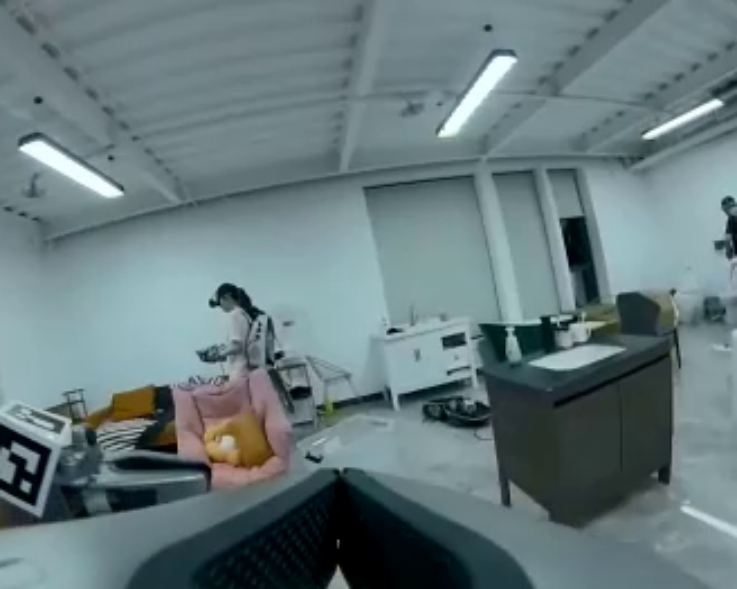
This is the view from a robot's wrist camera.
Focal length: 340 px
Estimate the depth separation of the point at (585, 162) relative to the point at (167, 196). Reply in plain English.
1.37 m more distance.
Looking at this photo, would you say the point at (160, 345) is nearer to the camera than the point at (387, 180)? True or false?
true
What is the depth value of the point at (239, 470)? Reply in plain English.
Approximately 1.60 m.
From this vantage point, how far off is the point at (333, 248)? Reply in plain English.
Roughly 3.97 m.
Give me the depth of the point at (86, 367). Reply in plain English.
That's 3.30 m.
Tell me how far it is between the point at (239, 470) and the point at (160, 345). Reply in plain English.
Just about 2.62 m.
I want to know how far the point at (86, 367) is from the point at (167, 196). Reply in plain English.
Roughly 2.34 m.
